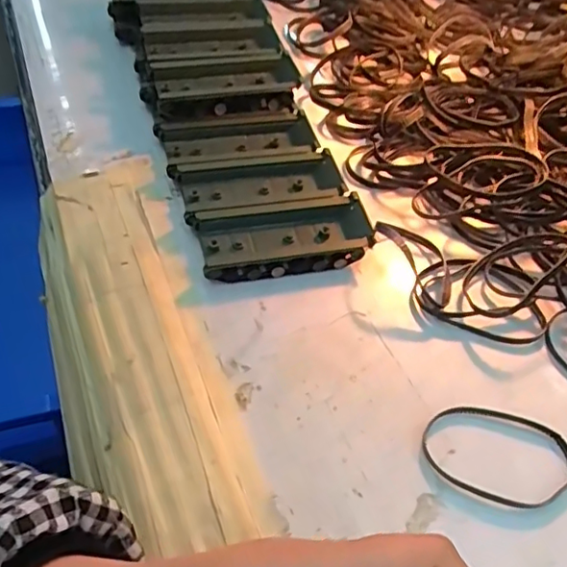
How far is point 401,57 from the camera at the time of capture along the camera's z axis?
0.456 m

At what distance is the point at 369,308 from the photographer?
325 millimetres

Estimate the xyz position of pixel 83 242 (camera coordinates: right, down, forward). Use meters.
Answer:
(-0.115, -0.023, 0.336)

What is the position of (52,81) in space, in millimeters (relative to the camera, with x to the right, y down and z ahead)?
(-177, -155, 453)

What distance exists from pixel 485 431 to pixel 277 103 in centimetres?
25.1

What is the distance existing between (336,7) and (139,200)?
273 millimetres

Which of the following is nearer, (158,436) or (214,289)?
(158,436)

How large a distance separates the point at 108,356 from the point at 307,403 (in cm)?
10.0

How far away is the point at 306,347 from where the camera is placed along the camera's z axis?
0.997ft

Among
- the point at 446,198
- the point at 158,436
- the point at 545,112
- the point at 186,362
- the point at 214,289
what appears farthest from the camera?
the point at 545,112

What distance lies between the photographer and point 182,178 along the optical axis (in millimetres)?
366

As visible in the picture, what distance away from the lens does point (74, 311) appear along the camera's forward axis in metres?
0.306

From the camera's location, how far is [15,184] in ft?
2.043

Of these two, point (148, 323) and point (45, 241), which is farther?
point (45, 241)

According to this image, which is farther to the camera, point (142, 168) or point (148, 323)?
point (142, 168)

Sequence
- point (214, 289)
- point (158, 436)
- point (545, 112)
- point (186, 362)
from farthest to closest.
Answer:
point (545, 112) → point (214, 289) → point (186, 362) → point (158, 436)

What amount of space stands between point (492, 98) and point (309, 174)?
0.539 feet

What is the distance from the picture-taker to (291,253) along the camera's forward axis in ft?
1.069

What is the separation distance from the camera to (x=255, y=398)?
283 millimetres

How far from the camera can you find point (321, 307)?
32.3 centimetres

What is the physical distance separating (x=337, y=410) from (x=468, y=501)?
0.071 metres

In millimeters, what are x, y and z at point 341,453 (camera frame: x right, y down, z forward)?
(27, 79, 268)

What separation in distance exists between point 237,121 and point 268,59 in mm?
61
